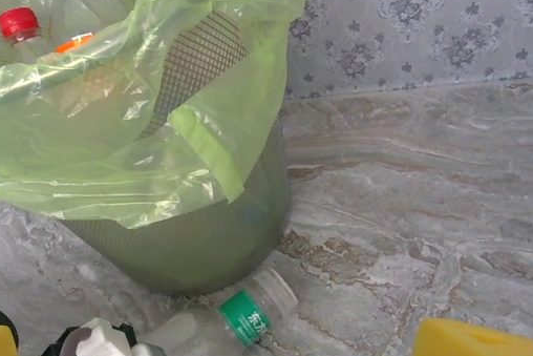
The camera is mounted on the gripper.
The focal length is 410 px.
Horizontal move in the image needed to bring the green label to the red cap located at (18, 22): left.
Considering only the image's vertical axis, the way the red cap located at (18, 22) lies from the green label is up.
